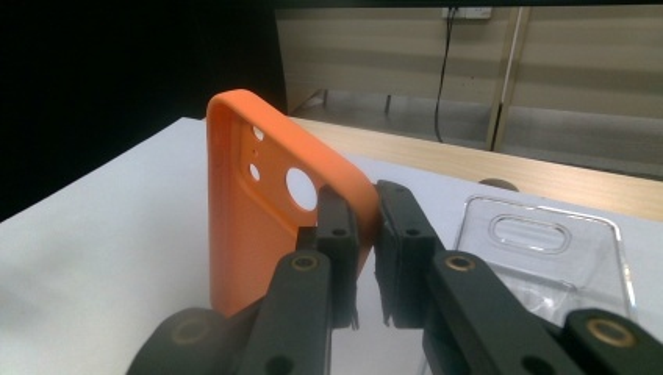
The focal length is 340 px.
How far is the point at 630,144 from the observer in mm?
1479

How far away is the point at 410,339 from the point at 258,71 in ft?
4.517

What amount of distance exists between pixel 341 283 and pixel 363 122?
193.3 centimetres

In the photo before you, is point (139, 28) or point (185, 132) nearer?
point (185, 132)

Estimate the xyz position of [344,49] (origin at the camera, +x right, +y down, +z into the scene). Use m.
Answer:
(0.064, -0.637, 1.568)

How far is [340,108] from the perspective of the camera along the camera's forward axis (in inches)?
84.12

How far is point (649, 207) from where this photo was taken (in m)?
0.364

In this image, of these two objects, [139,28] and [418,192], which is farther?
[139,28]

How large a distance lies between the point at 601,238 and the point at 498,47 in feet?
4.188

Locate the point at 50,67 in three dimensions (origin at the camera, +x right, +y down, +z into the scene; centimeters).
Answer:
(-76.5, -32.5, 92.1)

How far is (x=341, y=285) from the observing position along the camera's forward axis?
7.7 cm

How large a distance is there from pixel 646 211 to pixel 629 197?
0.91 inches

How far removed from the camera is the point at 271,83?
1.451 meters

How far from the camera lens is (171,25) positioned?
4.502 ft

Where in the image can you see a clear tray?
(548,250)

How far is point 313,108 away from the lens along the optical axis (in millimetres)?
2186

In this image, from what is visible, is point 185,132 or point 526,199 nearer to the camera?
point 526,199

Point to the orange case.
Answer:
[258,211]

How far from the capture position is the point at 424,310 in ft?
0.256
